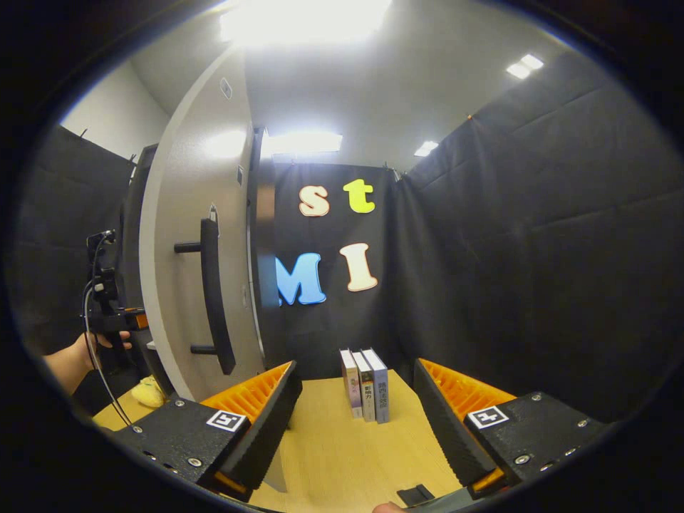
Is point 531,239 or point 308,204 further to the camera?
point 308,204

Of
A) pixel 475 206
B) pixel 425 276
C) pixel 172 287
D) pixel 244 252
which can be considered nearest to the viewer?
pixel 172 287

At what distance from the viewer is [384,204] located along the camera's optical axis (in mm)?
1333

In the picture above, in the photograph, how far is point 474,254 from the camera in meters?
0.749

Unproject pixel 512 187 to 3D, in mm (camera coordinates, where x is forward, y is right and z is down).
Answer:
(555, 541, -259)

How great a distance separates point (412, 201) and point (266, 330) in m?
1.002

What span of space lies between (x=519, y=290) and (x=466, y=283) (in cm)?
24.2

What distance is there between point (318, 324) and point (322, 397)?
0.417 meters

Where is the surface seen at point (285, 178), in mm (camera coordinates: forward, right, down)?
(1258, -338, -520)

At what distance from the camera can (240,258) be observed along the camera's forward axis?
0.398 meters

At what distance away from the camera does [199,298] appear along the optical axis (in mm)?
191

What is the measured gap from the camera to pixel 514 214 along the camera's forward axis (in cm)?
56.5

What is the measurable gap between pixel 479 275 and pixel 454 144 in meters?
0.640

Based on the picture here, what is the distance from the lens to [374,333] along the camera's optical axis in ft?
3.524

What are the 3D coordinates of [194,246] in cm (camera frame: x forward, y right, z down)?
(15.4, -11.6, -1.0)

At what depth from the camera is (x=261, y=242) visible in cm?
50.4

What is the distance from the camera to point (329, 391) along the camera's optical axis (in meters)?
0.734

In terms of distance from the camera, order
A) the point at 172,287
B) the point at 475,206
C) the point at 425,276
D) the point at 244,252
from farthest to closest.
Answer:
the point at 425,276 > the point at 475,206 > the point at 244,252 > the point at 172,287

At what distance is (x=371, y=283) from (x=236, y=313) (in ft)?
2.916

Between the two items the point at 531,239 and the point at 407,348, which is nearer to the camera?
the point at 531,239

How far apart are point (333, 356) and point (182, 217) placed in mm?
1031

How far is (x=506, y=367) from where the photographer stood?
0.542m

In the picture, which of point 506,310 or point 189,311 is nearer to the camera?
point 189,311
